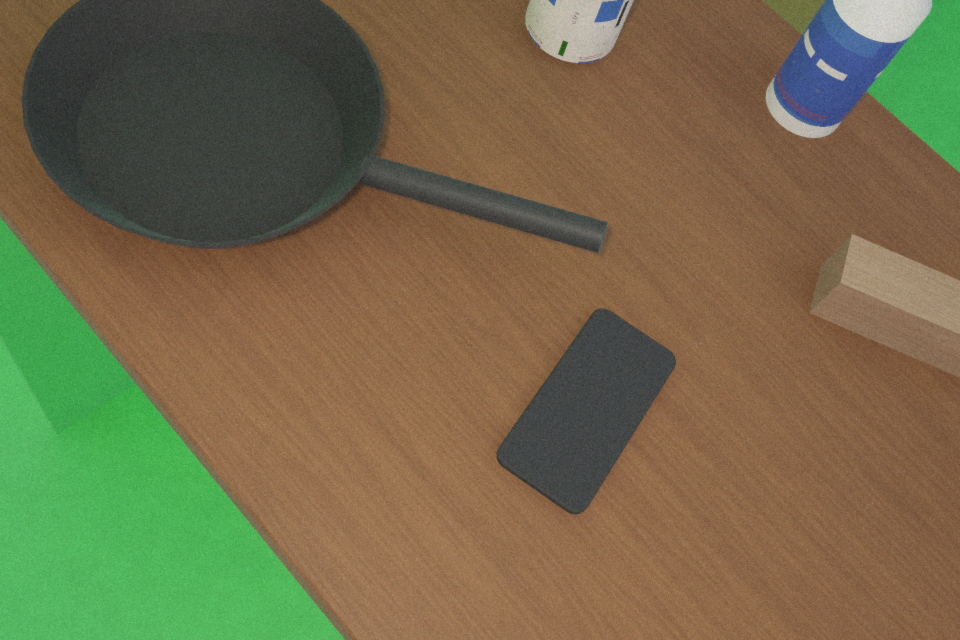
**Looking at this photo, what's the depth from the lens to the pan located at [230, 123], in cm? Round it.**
About 72 cm.

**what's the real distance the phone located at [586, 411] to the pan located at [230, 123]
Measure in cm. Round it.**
About 33 cm.

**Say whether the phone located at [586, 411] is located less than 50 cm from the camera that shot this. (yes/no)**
No.

